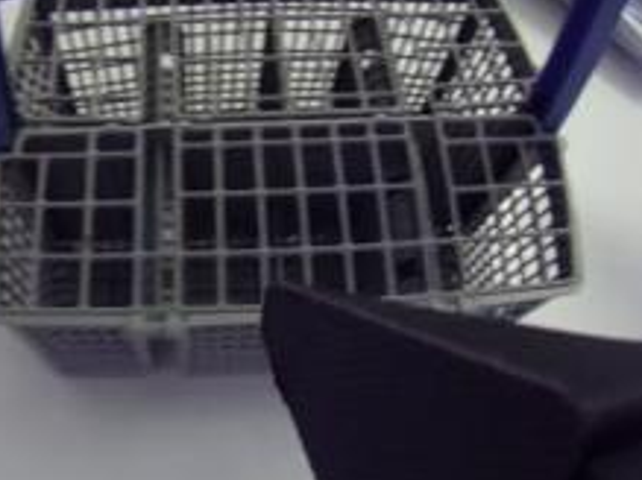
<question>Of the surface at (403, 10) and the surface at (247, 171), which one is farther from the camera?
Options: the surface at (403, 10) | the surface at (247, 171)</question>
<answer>the surface at (403, 10)</answer>
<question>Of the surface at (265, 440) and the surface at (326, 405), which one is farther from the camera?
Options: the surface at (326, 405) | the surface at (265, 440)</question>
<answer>the surface at (265, 440)</answer>
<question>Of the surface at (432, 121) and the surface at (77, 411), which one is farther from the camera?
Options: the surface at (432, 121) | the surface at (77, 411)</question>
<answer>the surface at (77, 411)</answer>
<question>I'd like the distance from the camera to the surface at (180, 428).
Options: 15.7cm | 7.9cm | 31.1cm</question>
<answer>31.1cm</answer>
